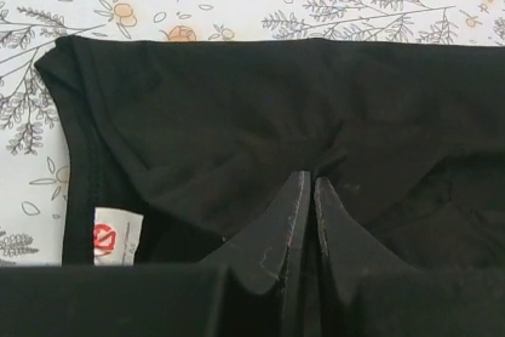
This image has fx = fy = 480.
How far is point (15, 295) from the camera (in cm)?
3.2
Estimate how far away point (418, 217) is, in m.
0.286
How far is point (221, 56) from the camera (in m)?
0.285
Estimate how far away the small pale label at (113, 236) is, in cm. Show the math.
Actual span ~ 2.1 cm
Opposite edges: (92, 235), (138, 239)
Apparent span = sqrt((138 - 92)**2 + (239 - 235)**2) = 46 px
Distance from the camera = focal length * actual span / apparent span = 480 * 2.1 / 46 = 21.9 cm
